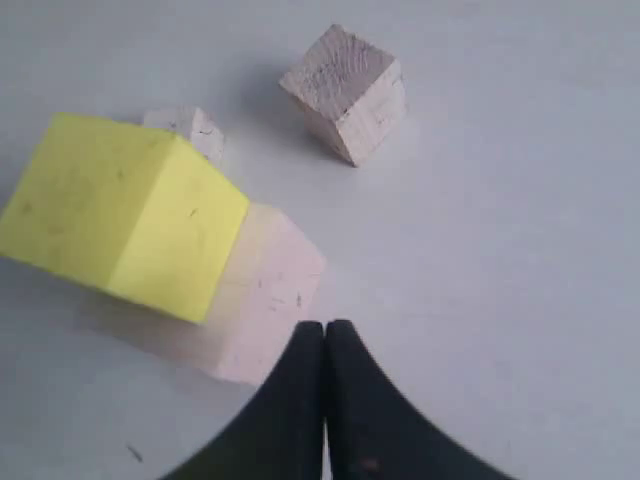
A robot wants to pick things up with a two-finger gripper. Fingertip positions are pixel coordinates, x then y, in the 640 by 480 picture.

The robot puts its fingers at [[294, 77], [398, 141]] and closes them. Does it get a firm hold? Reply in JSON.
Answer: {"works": true}

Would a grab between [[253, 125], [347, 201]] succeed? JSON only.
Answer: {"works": false, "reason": "misses"}

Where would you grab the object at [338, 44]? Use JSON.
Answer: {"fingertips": [[291, 147], [406, 55]]}

